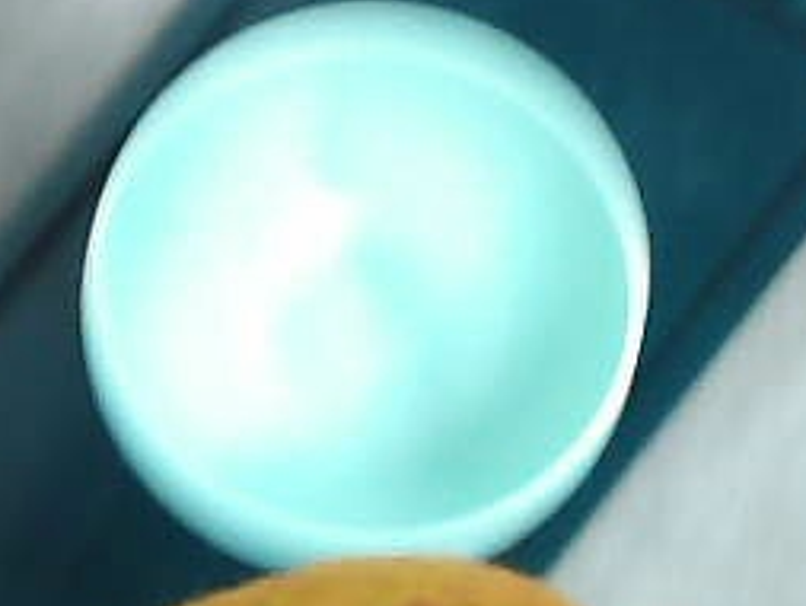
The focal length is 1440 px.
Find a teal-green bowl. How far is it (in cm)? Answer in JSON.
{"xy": [364, 288], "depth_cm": 36.9}
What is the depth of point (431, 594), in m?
0.101
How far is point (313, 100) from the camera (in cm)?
33.0
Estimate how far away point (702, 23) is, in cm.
37.8
